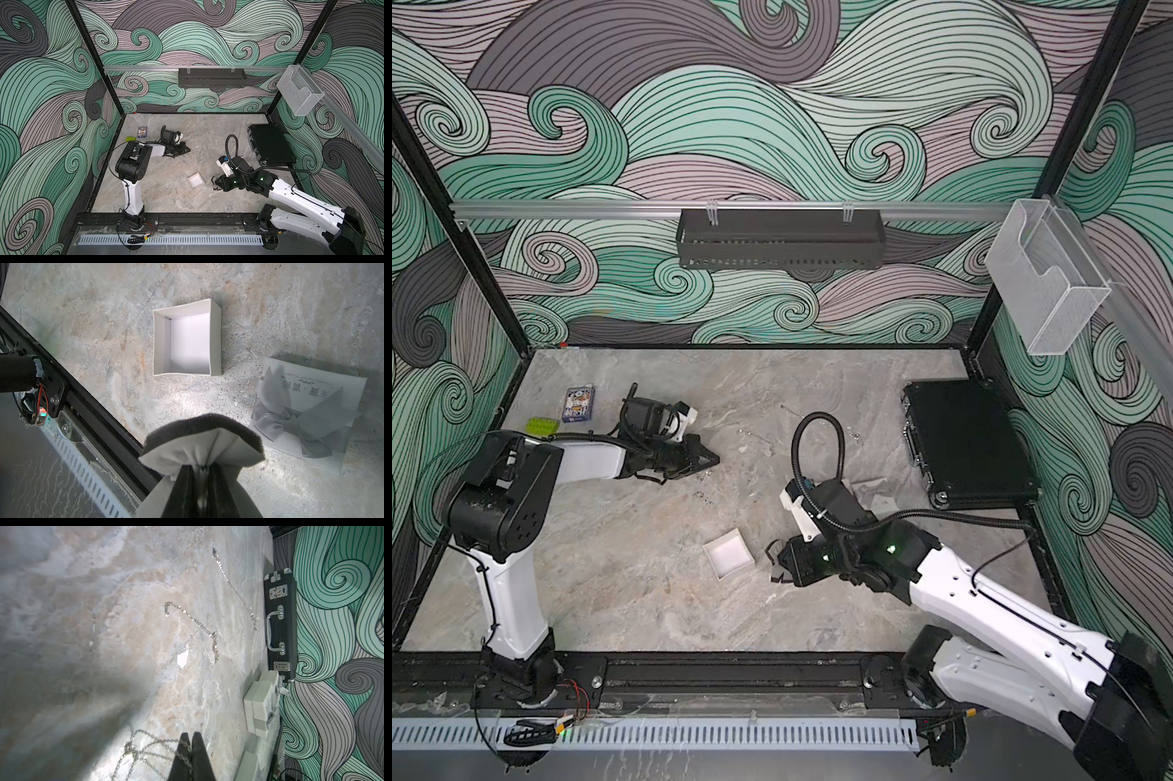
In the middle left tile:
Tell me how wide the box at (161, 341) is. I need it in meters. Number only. 0.084
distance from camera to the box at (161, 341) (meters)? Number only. 0.231
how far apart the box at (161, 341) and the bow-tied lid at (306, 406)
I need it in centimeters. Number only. 16.8
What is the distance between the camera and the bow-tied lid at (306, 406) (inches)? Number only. 5.9
